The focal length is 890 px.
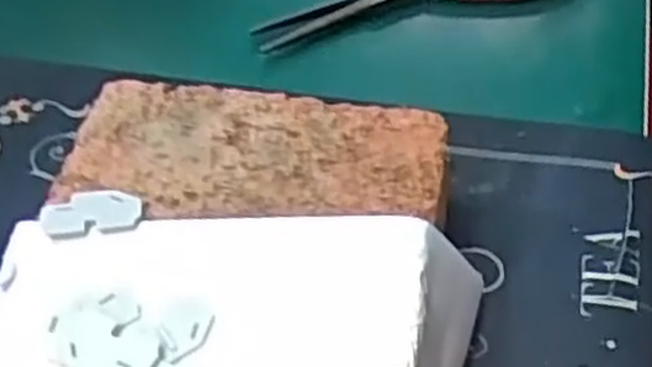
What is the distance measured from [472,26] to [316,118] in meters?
0.122

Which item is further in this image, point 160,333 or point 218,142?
point 218,142

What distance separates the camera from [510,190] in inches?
12.42

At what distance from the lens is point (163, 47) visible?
60.5 cm

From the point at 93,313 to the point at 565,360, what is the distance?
0.459 feet

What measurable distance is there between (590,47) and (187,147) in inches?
7.13

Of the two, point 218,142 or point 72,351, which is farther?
point 218,142

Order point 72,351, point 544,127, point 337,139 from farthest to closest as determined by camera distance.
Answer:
point 544,127 > point 337,139 > point 72,351

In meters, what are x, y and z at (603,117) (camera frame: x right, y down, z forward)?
(0.107, -0.026, 0.335)

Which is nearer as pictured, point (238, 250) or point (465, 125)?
point (238, 250)

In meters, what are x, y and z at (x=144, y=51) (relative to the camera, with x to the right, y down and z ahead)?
(-0.113, -0.084, 0.611)

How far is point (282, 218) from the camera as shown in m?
0.256

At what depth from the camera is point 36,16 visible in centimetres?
59.6

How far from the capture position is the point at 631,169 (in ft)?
1.044

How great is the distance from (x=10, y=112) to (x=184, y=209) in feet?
0.398

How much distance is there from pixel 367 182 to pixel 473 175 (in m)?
0.071

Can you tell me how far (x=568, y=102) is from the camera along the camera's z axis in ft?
1.120

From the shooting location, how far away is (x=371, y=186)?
0.866 feet

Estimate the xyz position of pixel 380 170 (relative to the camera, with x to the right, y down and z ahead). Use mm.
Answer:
(17, -4, 267)

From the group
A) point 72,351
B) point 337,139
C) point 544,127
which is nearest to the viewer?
point 72,351

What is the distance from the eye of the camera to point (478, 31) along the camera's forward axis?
372 mm

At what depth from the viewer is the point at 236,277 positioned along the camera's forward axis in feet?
0.810

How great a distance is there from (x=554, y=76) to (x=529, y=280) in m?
0.102
